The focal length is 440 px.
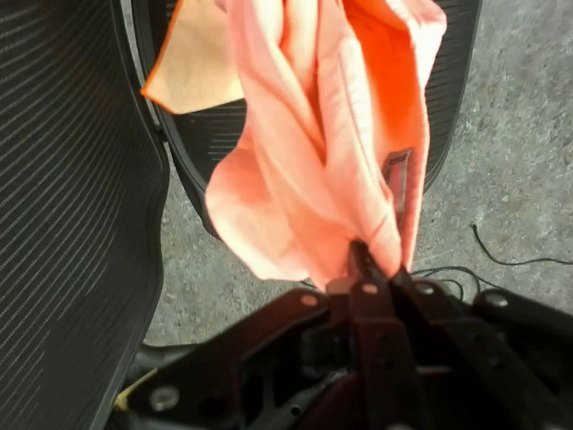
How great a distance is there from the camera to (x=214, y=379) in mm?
91

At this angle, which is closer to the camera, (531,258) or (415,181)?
(415,181)

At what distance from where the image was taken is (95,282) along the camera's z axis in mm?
453

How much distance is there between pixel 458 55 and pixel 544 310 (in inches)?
22.54

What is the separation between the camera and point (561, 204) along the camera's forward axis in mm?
1406

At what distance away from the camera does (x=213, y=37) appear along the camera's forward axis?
54.5 centimetres

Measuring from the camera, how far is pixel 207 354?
99 mm

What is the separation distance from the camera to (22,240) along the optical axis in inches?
14.40

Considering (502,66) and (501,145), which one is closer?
(502,66)

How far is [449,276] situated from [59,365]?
1420 millimetres

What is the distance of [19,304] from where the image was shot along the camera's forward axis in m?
0.366

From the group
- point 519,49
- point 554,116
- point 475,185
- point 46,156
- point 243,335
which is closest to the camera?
point 243,335

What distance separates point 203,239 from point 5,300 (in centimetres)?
103.5

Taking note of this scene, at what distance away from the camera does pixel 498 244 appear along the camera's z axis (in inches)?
59.26

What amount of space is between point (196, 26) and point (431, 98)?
33.4cm

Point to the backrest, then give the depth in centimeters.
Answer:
(34,196), 37.4 centimeters

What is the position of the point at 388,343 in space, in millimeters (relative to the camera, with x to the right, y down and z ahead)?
(22, 28, 95)

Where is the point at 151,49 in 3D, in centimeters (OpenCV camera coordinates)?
(-17.7, -21.7, 57.6)
